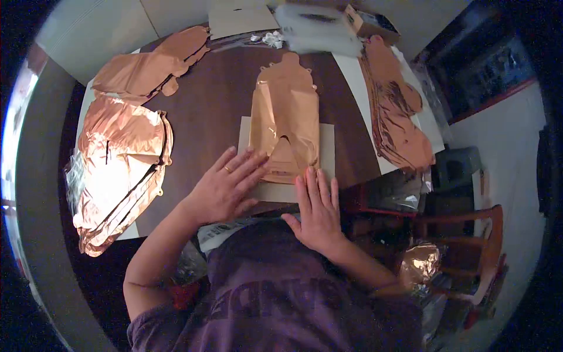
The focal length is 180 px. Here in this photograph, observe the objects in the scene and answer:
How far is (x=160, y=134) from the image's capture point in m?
0.319

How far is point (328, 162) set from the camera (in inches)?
13.67

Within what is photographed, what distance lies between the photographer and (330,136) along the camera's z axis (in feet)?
1.169

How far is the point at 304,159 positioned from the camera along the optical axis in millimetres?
341

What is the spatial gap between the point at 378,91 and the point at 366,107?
0.262 feet

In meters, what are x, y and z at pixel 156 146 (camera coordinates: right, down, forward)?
(-0.252, -0.051, 0.313)

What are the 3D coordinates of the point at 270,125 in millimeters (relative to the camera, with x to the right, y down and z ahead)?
(-14, -86, 338)

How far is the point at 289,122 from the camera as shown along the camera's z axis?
343 millimetres

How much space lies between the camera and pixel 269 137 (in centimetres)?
33.4

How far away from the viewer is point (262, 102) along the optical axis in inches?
13.45

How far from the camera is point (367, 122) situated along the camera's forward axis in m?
0.377

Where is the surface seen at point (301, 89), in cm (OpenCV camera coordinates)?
(5.1, -16.9, 34.9)

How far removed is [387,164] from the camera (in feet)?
1.220
